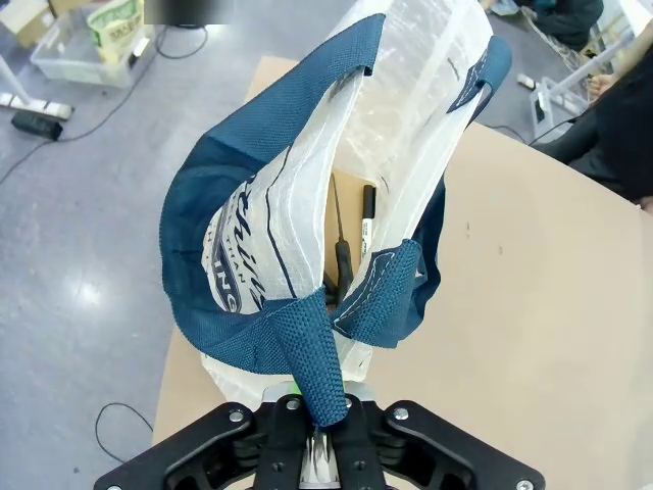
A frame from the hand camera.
Question: How far away from the viewer does the navy strap at (316, 362) sit?
a) 0.3m b) 0.2m c) 0.1m
Answer: c

Question: Report the depth value at the spot at pixel (100, 89).
a) 1.3m b) 2.1m
Answer: a

Question: How far into the scene is the spot at pixel (549, 56), counting from the camera?
a) 3.7m b) 2.2m
Answer: b

